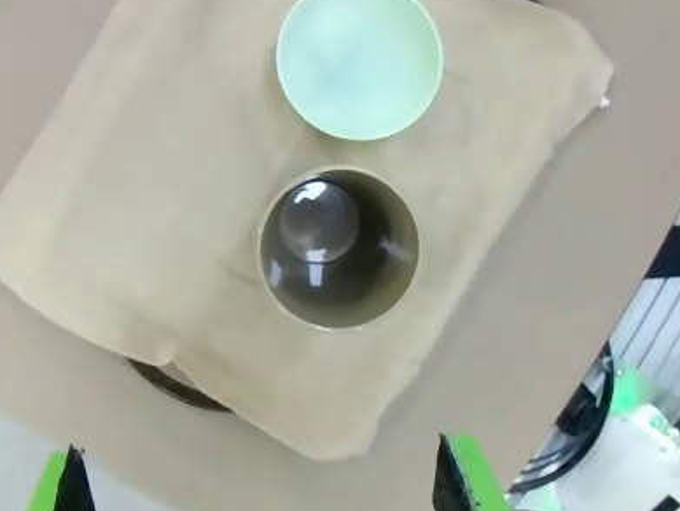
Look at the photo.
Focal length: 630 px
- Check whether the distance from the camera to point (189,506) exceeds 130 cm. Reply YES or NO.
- NO
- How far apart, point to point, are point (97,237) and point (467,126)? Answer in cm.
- 30.0 cm
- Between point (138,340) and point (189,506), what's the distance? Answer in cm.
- 15.8 cm
